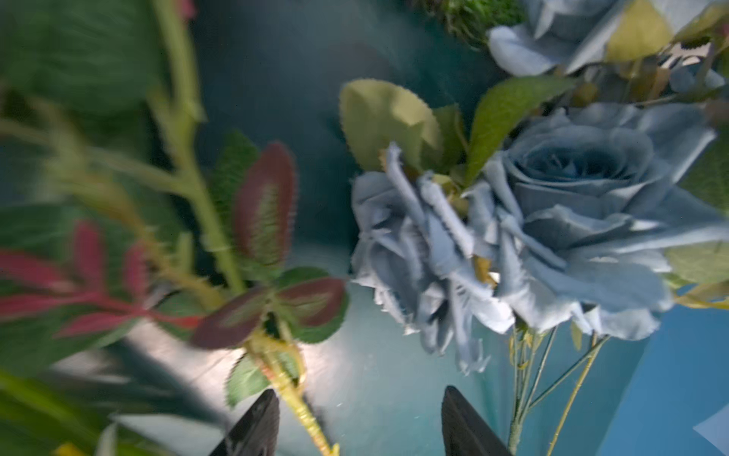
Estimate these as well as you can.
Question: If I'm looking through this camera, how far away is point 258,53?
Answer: about 9 centimeters

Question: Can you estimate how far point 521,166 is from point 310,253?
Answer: about 9 centimeters

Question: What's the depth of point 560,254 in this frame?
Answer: about 9 centimeters

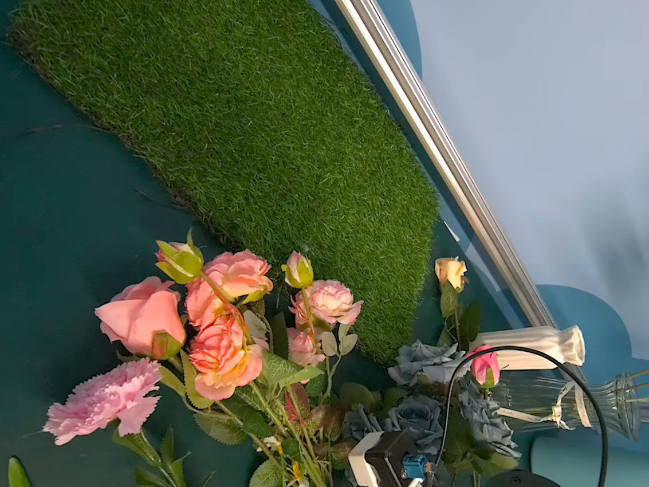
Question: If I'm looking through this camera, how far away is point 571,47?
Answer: about 43 centimeters

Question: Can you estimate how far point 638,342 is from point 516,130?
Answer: about 48 centimeters

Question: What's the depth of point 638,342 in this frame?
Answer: about 65 centimeters

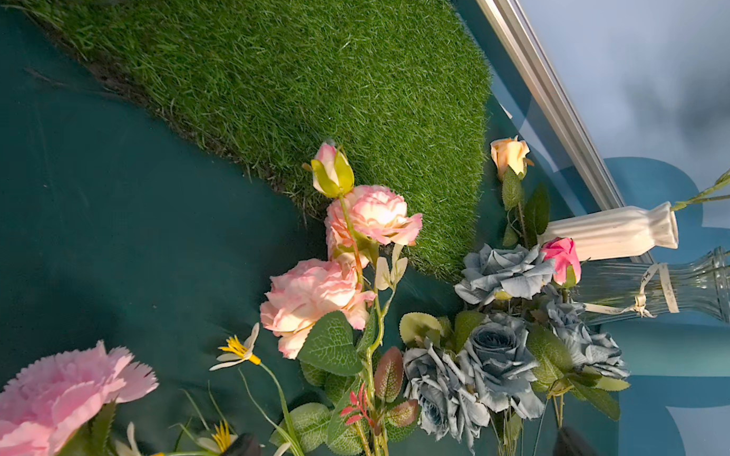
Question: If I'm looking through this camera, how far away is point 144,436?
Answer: about 20 centimeters

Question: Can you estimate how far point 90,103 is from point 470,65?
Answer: about 36 centimeters

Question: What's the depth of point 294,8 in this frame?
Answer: about 27 centimeters

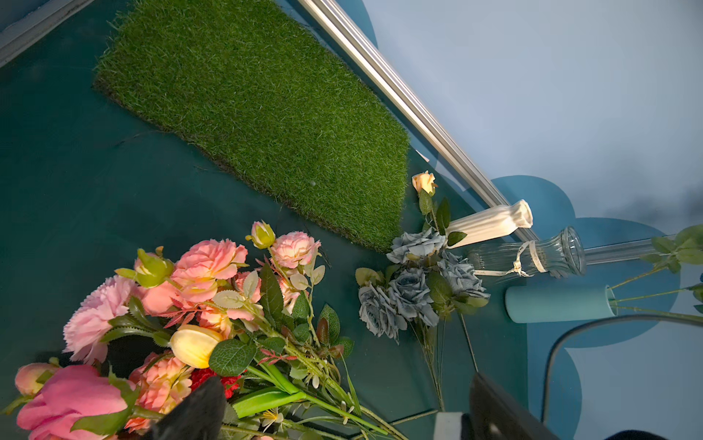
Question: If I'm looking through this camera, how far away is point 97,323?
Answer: about 21 centimeters

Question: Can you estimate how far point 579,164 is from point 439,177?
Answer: about 29 centimeters

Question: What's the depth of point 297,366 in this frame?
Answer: about 29 centimeters

